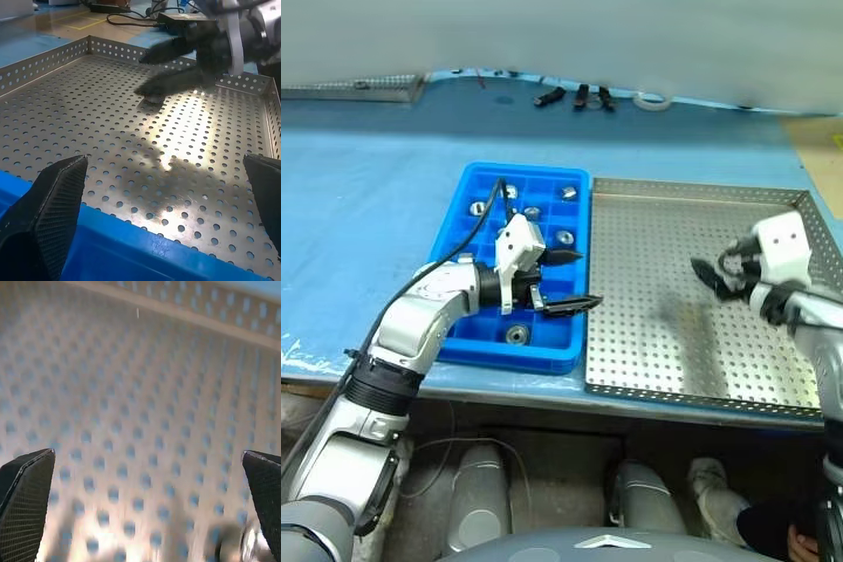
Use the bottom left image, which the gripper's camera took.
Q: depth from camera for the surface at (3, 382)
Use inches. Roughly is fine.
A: 8 inches.
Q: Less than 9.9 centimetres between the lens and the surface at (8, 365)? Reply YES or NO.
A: NO.
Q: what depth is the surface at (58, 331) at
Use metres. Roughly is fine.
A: Roughly 0.24 metres from the viewpoint.
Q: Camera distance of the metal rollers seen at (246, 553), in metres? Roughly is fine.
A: About 0.13 metres from the camera.
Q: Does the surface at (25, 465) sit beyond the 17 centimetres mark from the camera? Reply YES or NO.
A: NO.
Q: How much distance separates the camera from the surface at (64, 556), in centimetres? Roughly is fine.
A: Its depth is about 13 centimetres.
